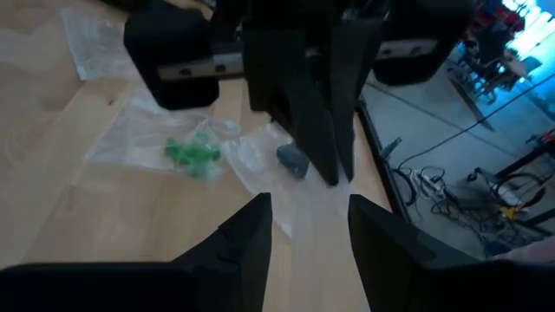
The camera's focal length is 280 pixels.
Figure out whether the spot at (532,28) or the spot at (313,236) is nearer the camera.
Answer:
the spot at (313,236)
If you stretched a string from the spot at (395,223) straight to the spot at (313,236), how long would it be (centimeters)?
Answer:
about 32.4 centimeters
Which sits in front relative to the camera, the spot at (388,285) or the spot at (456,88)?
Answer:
the spot at (388,285)
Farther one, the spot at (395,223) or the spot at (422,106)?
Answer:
the spot at (422,106)
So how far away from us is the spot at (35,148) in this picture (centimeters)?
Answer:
about 28.4 centimeters
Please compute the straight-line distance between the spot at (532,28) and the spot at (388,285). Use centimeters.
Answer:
about 577.6 centimeters
